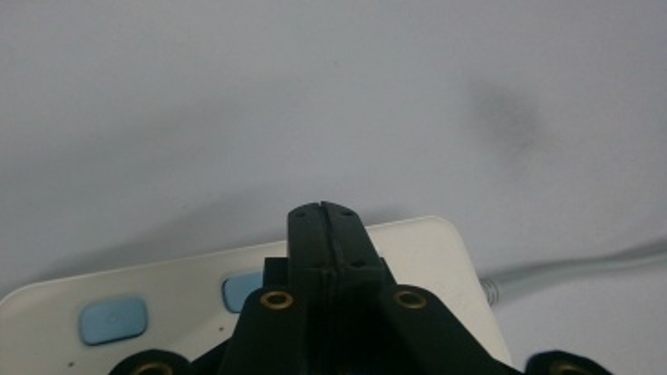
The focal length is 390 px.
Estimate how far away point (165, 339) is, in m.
0.117
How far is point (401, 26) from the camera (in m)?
0.248
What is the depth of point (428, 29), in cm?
25.4
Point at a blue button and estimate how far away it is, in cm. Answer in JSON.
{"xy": [113, 319], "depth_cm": 11.4}
